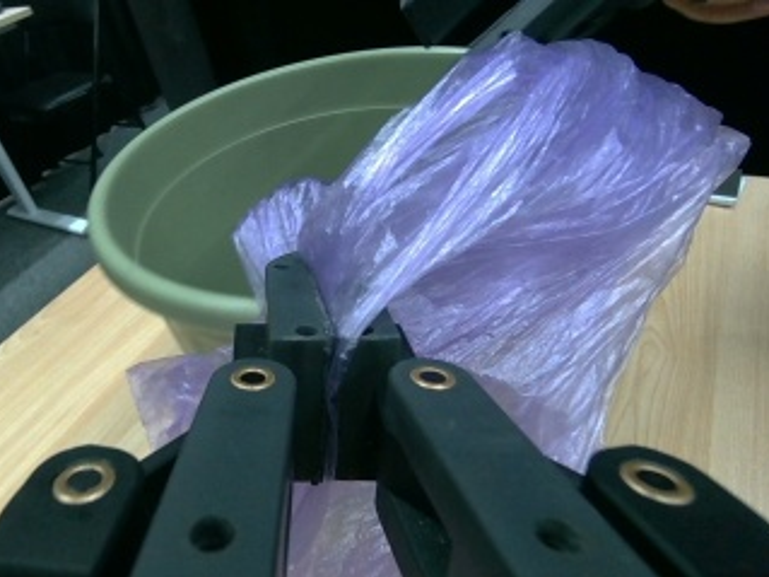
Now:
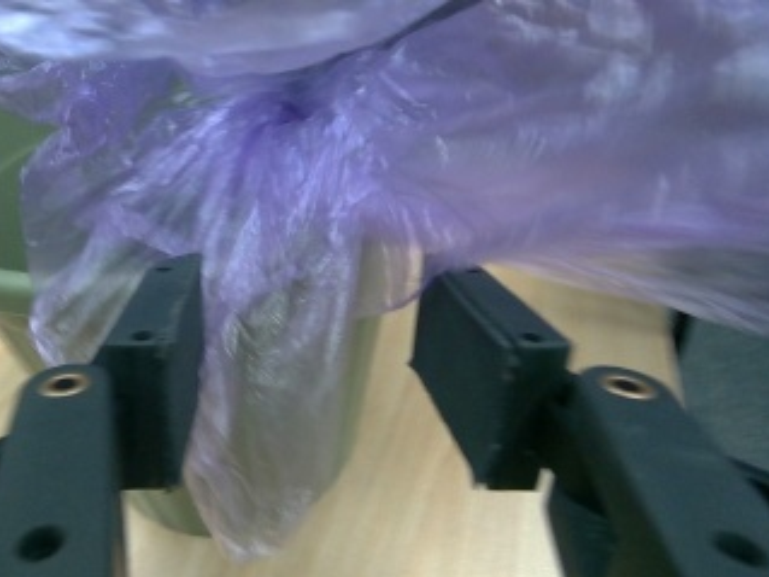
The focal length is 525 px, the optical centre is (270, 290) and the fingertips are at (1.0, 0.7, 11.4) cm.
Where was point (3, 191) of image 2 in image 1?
[174, 202]
